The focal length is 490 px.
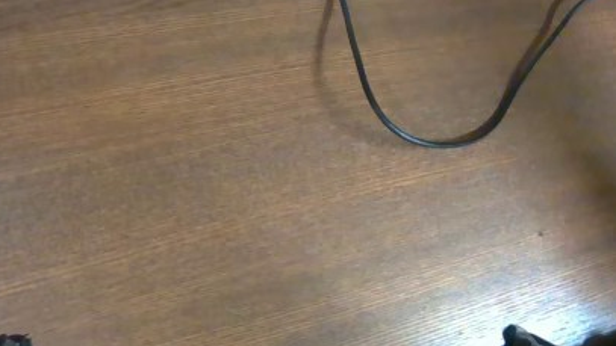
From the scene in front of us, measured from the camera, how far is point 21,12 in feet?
1.05

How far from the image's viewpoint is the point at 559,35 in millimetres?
438

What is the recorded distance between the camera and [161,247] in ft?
1.00

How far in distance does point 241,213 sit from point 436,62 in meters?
0.20

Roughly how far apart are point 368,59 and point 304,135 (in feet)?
0.27

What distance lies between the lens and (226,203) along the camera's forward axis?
323mm

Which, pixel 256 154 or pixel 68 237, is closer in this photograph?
pixel 68 237

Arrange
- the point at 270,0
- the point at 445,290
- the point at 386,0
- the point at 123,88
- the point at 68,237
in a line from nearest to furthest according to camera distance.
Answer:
the point at 68,237 < the point at 123,88 < the point at 445,290 < the point at 270,0 < the point at 386,0

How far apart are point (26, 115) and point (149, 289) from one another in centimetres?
13.7

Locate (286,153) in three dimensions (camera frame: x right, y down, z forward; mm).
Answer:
(-15, -14, 343)

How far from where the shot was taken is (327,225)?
0.34 m

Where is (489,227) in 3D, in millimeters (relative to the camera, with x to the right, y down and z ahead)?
(133, 40, 369)

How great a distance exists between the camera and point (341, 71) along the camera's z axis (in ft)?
1.22

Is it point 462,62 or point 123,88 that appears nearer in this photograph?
point 123,88

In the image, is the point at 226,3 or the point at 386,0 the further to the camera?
the point at 386,0

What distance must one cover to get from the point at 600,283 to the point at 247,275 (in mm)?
268

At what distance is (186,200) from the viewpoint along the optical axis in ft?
1.04

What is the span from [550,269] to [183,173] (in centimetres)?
27.6

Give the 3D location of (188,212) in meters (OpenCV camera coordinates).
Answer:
(-0.078, 0.026, 0.315)

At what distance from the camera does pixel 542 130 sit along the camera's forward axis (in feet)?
1.33

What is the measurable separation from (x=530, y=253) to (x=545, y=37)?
0.621 ft

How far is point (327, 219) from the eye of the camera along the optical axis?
33.8cm

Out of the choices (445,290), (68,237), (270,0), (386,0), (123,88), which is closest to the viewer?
(68,237)
